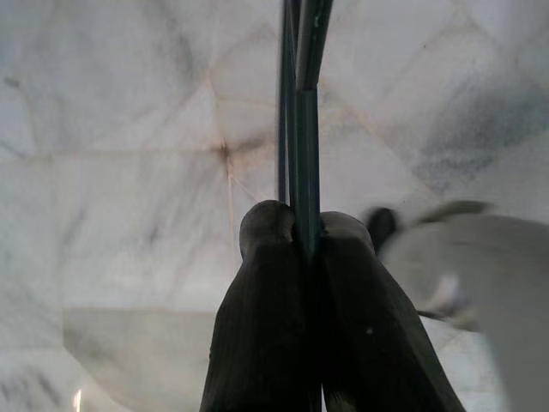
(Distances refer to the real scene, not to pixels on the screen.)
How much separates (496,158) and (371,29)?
31.7cm

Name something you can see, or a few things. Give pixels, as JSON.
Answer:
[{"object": "hanger", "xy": [302, 129]}]

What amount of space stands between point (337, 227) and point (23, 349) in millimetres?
907

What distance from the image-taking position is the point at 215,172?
2.168 feet

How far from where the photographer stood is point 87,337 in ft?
2.348

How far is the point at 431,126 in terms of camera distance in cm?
61.5

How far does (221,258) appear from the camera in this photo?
0.672 m

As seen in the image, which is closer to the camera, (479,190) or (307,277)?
(307,277)

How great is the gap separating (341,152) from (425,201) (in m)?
0.173

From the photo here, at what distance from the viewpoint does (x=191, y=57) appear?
65.2 cm

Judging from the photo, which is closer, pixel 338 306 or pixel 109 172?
pixel 338 306

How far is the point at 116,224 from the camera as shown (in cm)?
69.2

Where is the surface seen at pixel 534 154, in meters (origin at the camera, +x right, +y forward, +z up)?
(0.448, 0.600, 0.089)

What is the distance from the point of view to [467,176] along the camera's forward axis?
614 millimetres

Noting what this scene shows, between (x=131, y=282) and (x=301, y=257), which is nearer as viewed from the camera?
(x=301, y=257)

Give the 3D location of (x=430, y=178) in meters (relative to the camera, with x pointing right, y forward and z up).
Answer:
(0.273, 0.620, 0.048)

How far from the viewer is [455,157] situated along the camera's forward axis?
2.012 feet

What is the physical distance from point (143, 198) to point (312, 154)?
65.9cm
